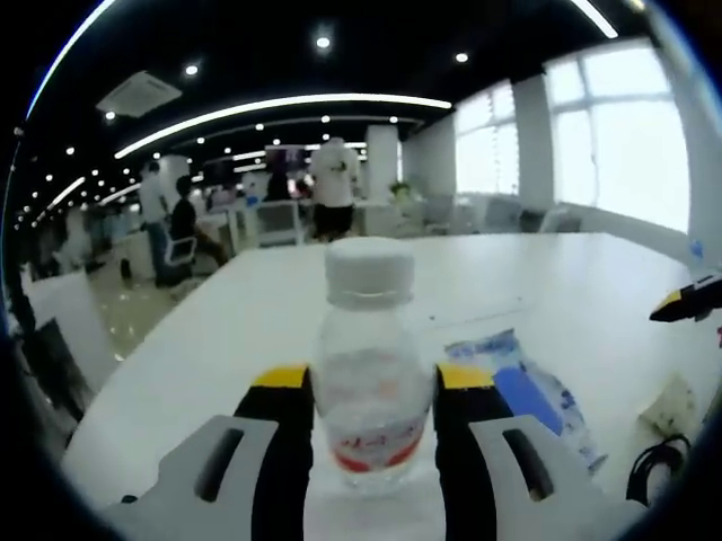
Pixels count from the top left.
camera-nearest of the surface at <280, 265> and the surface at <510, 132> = surface at <280, 265>
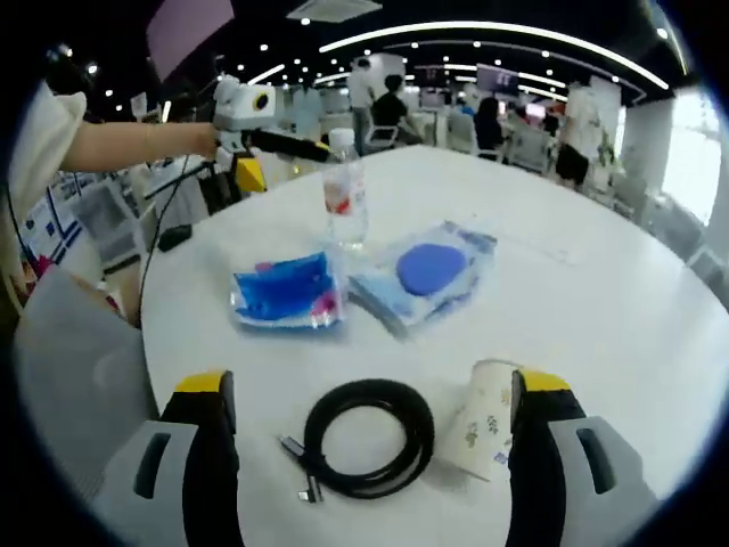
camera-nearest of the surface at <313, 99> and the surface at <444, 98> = surface at <444, 98>
